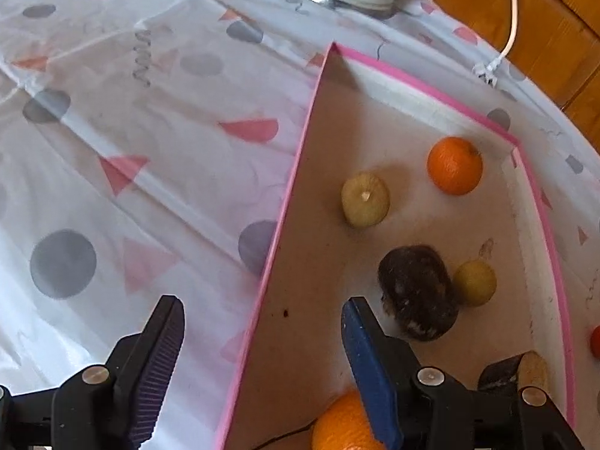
> Which object has the greater depth, the dark brown fruit at column 417, row 290 or the small yellow fruit at column 477, row 282?
the small yellow fruit
> To grasp the pale yellow round fruit at column 364, row 198, what opening width is needed, in mm? Roughly is fine.
25 mm
> Which is closer to where the photo was taken from, the pale yellow round fruit at column 364, row 198 or the large orange at column 345, row 449?
the large orange
